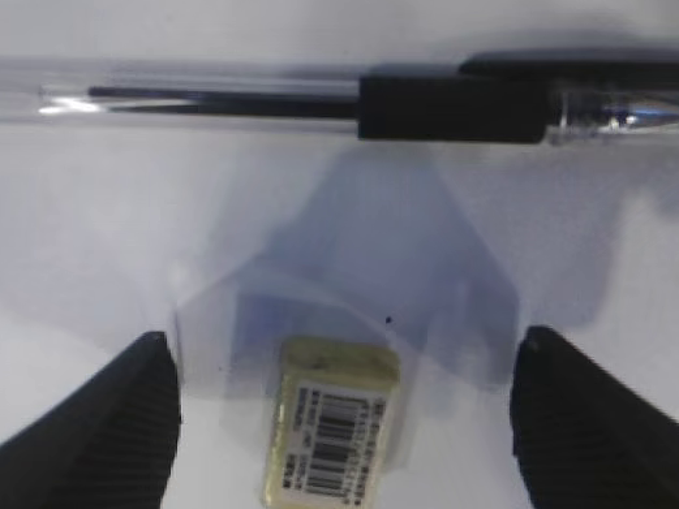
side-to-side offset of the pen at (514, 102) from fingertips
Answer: right by 27 millimetres
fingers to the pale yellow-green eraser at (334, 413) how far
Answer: 12 millimetres
